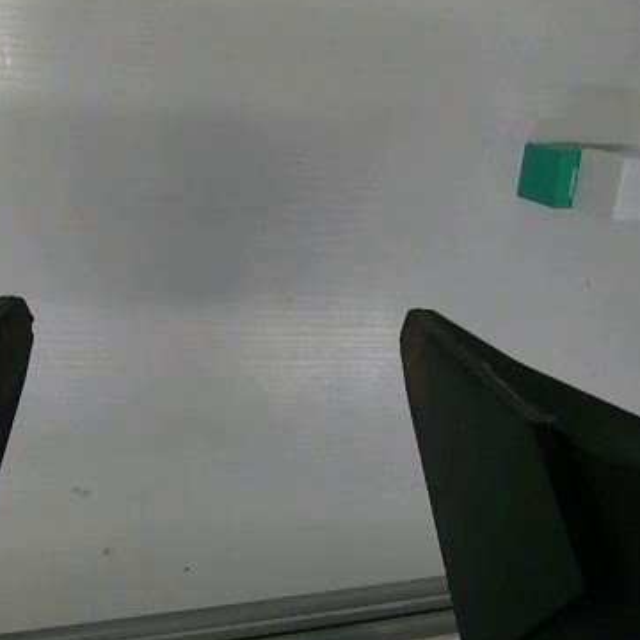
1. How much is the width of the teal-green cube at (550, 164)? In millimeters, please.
30
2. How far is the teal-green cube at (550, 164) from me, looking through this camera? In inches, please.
14
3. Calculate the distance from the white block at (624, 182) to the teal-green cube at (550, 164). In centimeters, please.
4
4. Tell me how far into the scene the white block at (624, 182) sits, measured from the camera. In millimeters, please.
323
